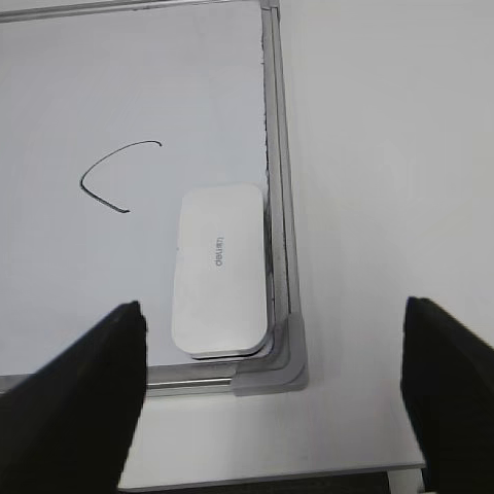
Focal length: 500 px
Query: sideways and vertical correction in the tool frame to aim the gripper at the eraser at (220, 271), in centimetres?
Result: Shift 3.1 cm left and 9.1 cm down.
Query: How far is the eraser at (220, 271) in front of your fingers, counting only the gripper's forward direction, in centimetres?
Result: 19.3 cm or so.
